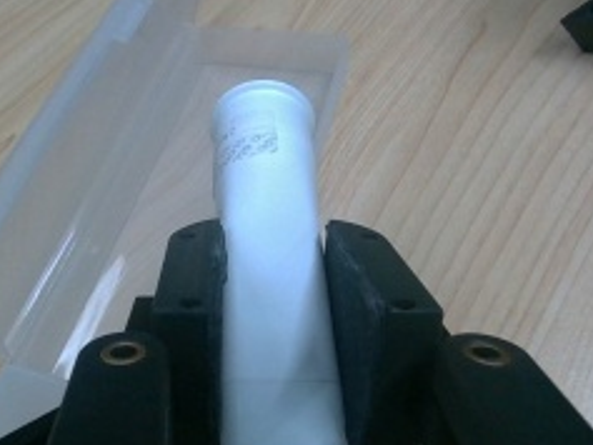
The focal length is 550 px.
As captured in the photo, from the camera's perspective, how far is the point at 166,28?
0.703 ft

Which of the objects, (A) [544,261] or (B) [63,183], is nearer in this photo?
(B) [63,183]

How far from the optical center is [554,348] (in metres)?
0.177

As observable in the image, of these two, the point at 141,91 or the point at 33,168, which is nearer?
the point at 33,168

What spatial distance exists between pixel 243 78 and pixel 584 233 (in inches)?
6.02

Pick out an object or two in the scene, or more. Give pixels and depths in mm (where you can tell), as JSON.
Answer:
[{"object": "clear plastic box", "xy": [68, 213]}, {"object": "white tube", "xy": [268, 238], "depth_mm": 106}]

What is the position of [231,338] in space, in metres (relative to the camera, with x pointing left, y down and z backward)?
(0.011, 0.020, -0.091)

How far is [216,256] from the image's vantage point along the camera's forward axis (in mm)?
94

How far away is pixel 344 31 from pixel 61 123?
17.9cm

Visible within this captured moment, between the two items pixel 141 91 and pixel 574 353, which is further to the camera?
pixel 141 91

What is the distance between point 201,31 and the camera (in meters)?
0.254

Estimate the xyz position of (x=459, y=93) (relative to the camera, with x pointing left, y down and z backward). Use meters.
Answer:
(-0.067, -0.054, -0.242)

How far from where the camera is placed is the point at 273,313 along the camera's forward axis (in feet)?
0.309

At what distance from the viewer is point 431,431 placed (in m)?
0.078

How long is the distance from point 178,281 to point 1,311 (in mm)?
76

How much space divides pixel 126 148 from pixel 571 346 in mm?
174

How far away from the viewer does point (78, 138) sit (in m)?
0.149

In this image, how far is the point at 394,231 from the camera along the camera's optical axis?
205 mm
